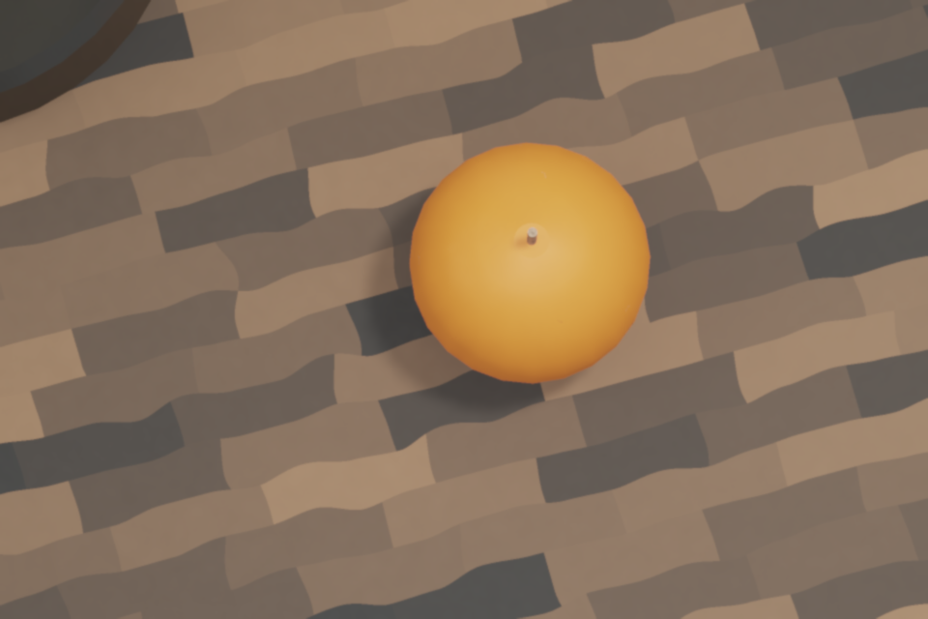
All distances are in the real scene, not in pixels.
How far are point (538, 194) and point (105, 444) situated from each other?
0.139 m

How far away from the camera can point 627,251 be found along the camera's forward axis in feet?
2.638

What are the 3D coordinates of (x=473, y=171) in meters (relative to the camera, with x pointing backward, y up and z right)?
(-0.808, 0.035, 0.002)

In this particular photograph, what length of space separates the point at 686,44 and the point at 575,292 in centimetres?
10.1

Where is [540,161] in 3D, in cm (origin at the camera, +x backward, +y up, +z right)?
(-80.6, 3.8, 2.0)

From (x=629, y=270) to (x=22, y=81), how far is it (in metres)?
0.167

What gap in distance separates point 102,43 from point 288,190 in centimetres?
6.4

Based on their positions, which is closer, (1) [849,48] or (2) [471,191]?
(2) [471,191]

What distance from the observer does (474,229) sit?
0.798 m

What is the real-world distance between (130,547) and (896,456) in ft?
0.674

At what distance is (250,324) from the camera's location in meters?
0.849

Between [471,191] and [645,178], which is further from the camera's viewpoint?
[645,178]

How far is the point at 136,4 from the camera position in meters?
0.848

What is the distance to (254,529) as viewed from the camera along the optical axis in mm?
839

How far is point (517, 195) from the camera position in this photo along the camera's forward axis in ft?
2.618

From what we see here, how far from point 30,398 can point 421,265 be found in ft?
0.383

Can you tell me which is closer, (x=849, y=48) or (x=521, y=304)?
(x=521, y=304)

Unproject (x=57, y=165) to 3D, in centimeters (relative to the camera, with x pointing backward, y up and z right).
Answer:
(-85.7, 3.9, -11.0)

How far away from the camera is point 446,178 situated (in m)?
0.817

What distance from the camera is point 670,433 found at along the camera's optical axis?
0.843 meters

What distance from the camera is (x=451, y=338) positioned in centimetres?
80.9
